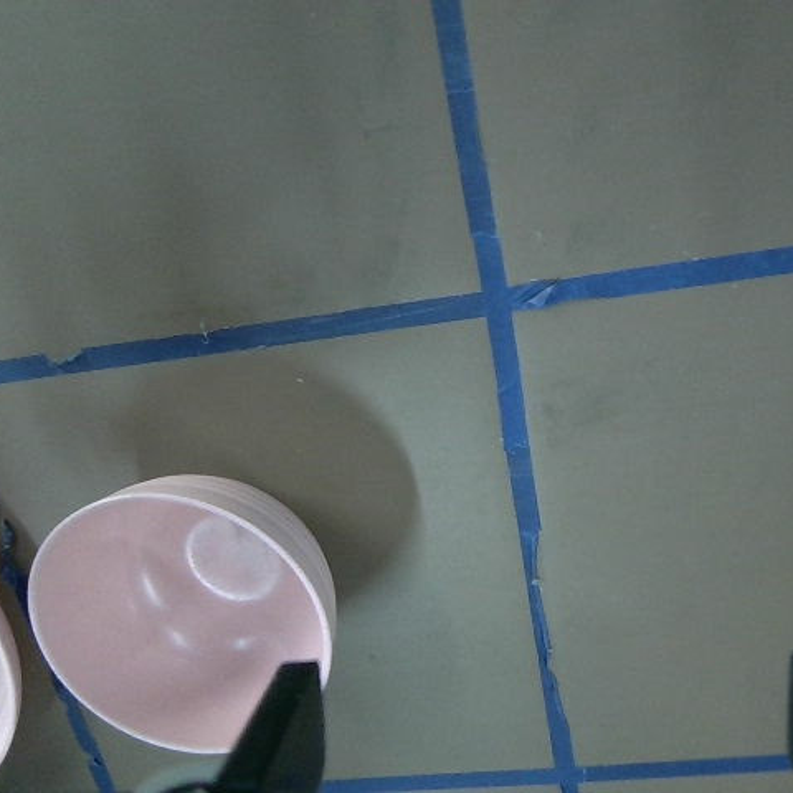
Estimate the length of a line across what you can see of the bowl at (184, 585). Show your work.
True size ≈ 11.8 cm
Edges: (70, 686), (305, 526)
Size in the image = √((305 - 70)² + (686 - 526)²) = 284 px
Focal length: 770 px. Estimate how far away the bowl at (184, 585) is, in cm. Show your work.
Depth = focal length × true size / size in the image = 770 × 11.8 / 284 = 32.0 cm
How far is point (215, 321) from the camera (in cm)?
30.4
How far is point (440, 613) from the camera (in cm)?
34.3
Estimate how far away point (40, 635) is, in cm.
29.6
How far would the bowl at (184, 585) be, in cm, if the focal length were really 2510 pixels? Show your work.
Depth = focal length × true size / size in the image = 2510 × 11.8 / 284 = 104.3 cm
